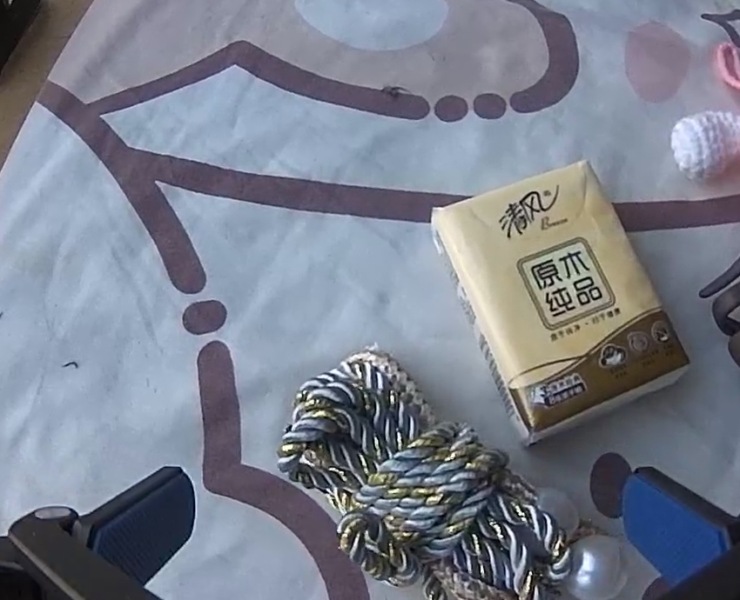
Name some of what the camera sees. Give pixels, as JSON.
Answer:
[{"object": "braided cord", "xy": [427, 480]}]

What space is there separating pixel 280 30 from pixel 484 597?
0.223 m

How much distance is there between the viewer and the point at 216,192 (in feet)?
0.758

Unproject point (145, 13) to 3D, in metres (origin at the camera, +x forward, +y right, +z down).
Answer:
(0.265, -0.103, -0.131)

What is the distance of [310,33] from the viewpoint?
0.251 metres

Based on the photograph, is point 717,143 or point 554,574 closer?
point 554,574

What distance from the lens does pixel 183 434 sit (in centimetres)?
20.5

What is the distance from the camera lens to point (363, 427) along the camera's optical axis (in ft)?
0.599

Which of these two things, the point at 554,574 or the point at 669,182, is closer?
the point at 554,574

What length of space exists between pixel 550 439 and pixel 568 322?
0.132 ft

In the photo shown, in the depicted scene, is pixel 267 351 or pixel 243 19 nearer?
pixel 267 351

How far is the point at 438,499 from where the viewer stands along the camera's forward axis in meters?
0.165

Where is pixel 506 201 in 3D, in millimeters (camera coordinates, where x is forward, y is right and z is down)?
(194, 41, -30)

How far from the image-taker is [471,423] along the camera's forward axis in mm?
199

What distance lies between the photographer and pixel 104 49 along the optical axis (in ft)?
0.856

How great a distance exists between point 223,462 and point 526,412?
0.316 ft

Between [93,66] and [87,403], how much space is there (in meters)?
0.149

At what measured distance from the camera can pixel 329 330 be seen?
212mm
